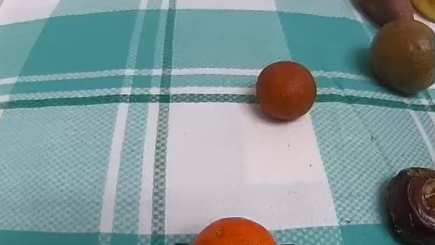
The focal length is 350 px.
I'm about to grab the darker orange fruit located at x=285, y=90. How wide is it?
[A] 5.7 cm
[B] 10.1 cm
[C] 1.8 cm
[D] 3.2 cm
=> D
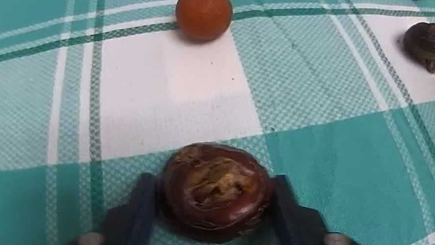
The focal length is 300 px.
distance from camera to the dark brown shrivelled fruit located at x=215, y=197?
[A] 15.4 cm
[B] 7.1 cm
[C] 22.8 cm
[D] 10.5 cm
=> D
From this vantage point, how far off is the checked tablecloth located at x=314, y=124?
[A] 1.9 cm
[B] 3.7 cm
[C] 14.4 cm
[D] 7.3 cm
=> C
